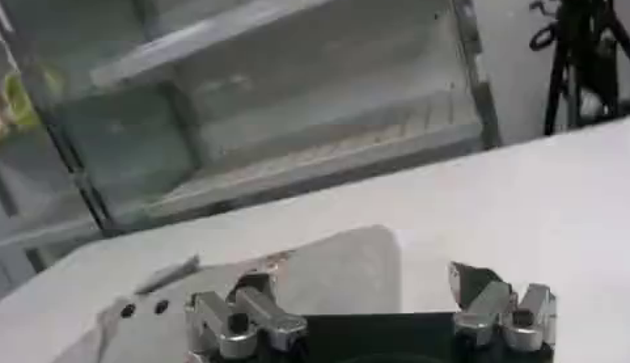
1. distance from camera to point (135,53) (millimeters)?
1080 mm
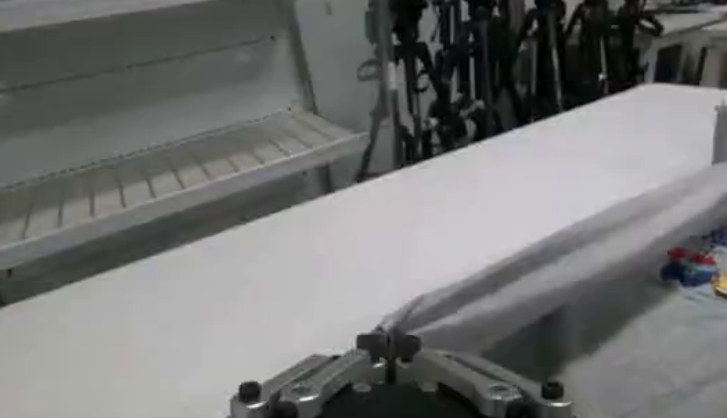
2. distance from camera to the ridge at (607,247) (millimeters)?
323 mm
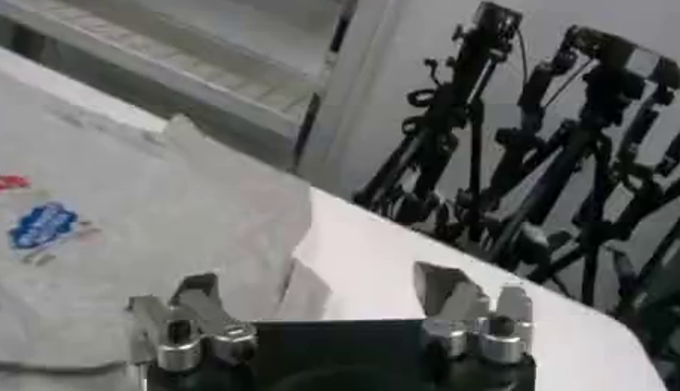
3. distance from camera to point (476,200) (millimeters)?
1056 mm
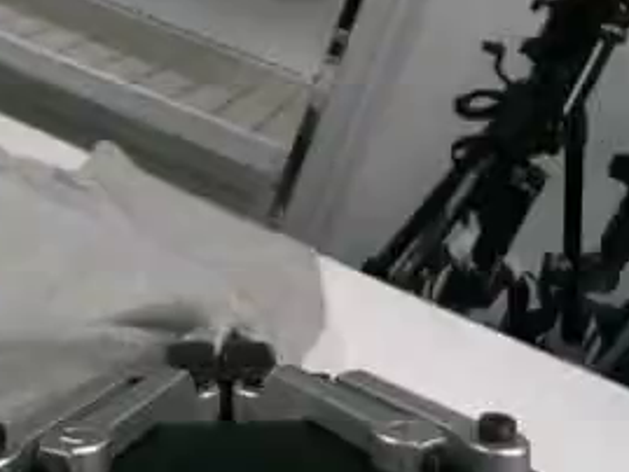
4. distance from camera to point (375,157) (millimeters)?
1428 mm
